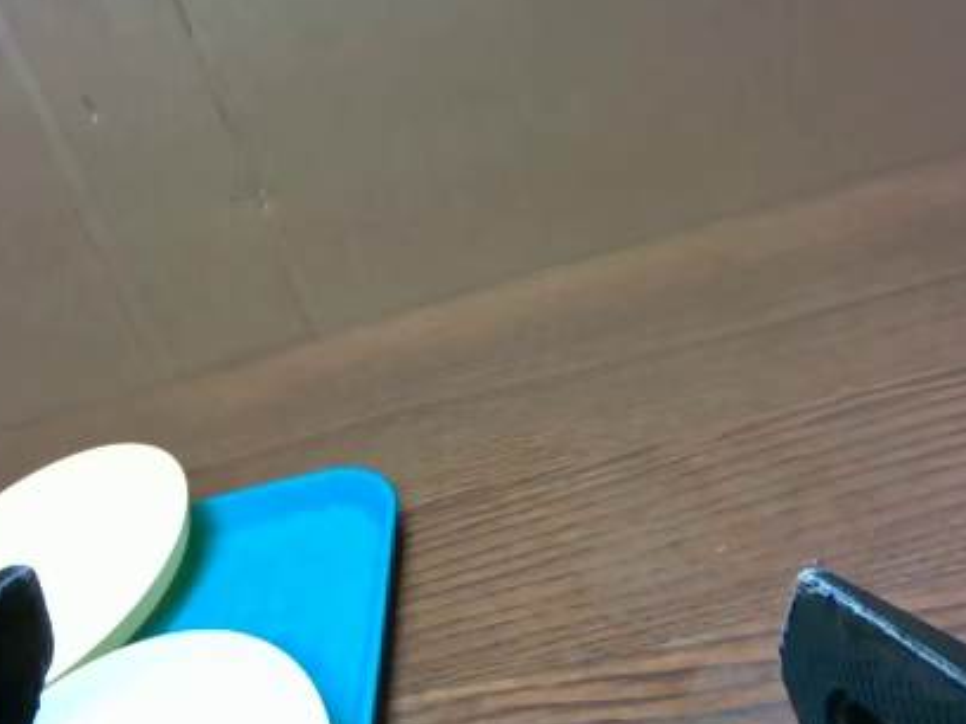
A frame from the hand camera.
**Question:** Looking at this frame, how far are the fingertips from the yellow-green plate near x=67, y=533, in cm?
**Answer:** 44.3 cm

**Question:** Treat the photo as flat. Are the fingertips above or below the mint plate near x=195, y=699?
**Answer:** above

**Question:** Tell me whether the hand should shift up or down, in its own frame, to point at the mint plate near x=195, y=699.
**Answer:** down

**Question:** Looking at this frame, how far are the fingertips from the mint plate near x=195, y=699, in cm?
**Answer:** 28.2 cm

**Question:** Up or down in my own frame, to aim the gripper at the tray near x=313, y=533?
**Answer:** down

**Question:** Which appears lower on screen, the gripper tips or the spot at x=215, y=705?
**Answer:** the spot at x=215, y=705

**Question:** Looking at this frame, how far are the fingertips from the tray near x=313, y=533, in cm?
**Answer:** 33.2 cm

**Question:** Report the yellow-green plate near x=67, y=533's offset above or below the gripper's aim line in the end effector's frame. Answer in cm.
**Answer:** 24.0 cm down

